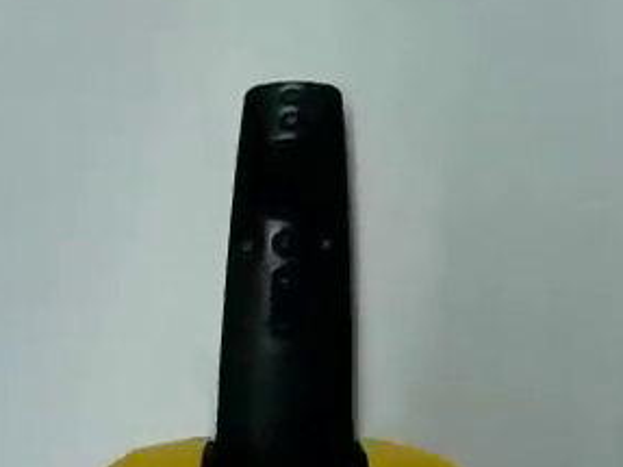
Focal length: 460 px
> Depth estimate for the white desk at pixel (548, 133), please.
6.8 inches
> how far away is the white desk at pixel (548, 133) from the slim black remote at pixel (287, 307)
5.3 inches
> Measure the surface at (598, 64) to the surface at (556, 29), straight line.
1.2 inches
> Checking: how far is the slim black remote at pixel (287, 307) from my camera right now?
4.7 inches
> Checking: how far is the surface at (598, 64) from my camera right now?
7.6 inches
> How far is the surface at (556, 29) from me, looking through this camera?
8.0 inches
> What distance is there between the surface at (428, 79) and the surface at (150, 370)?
6.1 inches
